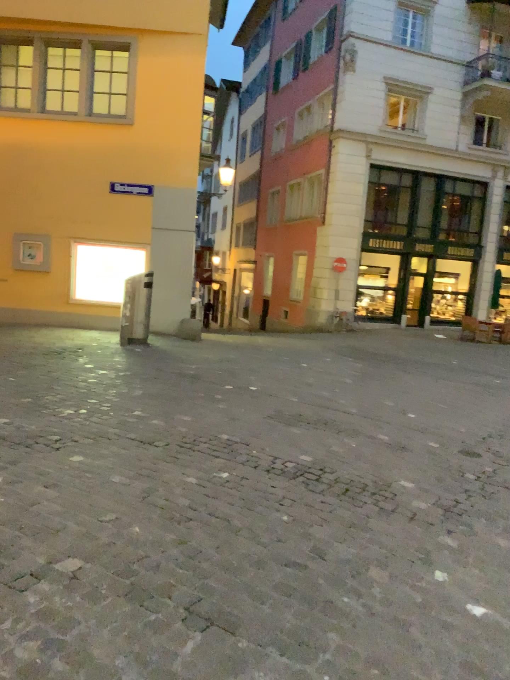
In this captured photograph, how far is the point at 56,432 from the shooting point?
425cm

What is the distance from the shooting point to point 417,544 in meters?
2.86

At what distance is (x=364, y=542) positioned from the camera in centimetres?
284

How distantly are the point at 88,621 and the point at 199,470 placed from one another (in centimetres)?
163

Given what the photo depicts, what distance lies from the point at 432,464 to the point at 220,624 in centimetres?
249

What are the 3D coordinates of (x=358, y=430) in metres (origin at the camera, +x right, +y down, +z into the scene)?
(0.90, 0.84, 4.88)

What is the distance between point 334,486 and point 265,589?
4.29ft

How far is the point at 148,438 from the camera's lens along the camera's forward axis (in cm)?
425

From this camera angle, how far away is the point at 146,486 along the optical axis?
10.9 ft

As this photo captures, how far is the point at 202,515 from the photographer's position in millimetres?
2980

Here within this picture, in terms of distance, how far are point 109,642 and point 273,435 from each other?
2.69 metres

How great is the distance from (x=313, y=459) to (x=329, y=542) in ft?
4.09

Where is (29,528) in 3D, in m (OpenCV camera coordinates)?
(-1.08, 0.95, 2.72)

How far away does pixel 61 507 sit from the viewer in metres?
2.97

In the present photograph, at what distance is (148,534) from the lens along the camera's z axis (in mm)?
2734

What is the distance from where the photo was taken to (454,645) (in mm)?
2102

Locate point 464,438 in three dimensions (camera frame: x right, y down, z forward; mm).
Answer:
(1816, 911, 4863)

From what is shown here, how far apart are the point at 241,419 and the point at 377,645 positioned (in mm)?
2958
